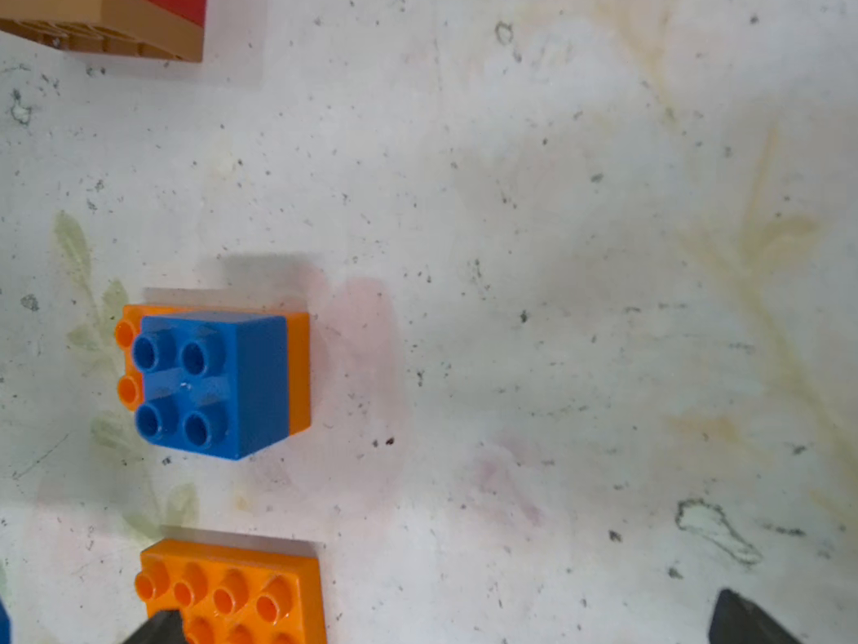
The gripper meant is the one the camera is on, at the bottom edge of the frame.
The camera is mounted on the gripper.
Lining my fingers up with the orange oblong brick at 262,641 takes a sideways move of 5.5 centimeters to the left.
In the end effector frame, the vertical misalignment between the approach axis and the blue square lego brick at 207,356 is 2.5 centimeters up.
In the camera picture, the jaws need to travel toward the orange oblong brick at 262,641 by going down.
